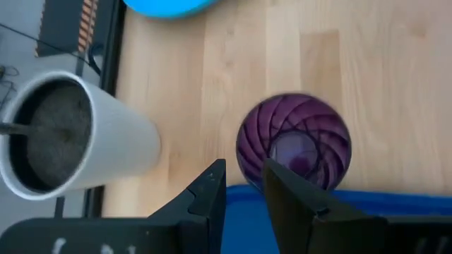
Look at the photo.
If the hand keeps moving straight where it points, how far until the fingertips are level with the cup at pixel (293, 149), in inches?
Around 2.1 inches.
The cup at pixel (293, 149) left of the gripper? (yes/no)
No.
